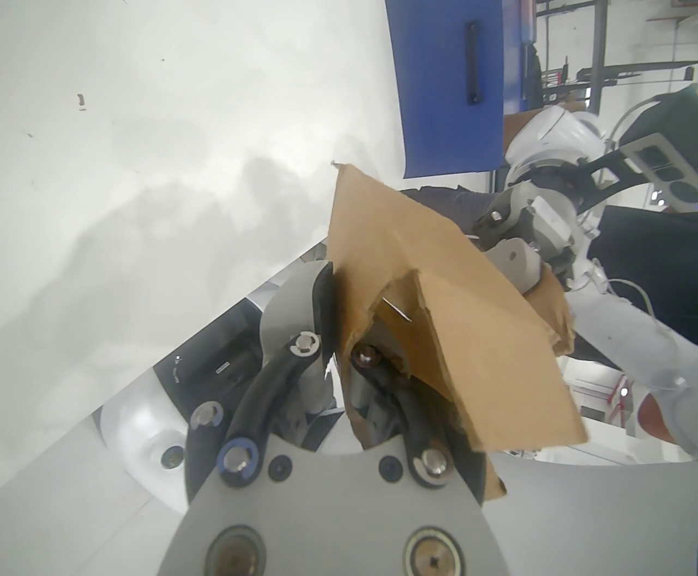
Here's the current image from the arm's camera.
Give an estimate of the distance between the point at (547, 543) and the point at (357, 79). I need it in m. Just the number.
0.645

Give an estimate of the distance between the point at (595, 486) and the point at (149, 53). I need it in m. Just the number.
0.616

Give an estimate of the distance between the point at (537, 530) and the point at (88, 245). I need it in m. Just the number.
0.492

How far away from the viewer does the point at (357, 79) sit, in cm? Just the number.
41.2

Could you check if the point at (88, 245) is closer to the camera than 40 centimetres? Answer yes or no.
yes

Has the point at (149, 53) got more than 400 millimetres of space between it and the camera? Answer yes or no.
no

